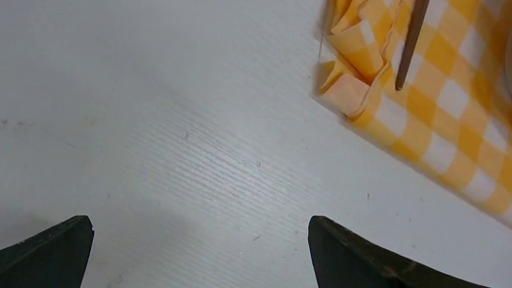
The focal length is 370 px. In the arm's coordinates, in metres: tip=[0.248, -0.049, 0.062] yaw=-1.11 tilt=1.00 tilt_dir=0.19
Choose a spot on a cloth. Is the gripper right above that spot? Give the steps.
Cloth: at (451, 123)
Going straight down, the gripper lands at: (168, 217)
Offset right in the picture ≈ 0.210 m
Offset up in the picture ≈ 0.063 m
Picture right, in the arm's axes = (cos(yaw), sin(yaw)) = (cos(-1.11), sin(-1.11)) = (0.445, -0.896)
Picture up, in the arm's axes = (-sin(yaw), cos(yaw)) = (0.896, 0.445)
Move = offset right × picture right + offset up × picture up = 0.210 × (0.445, -0.896) + 0.063 × (0.896, 0.445) = (0.150, -0.160) m
Target = tip + move = (0.248, -0.049) + (0.150, -0.160) = (0.398, -0.209) m
Length of the move = √(0.150² + (-0.160)²) = 0.219 m
Lined up (within 0.02 m)? 0.219 ≥ 0.02, so no
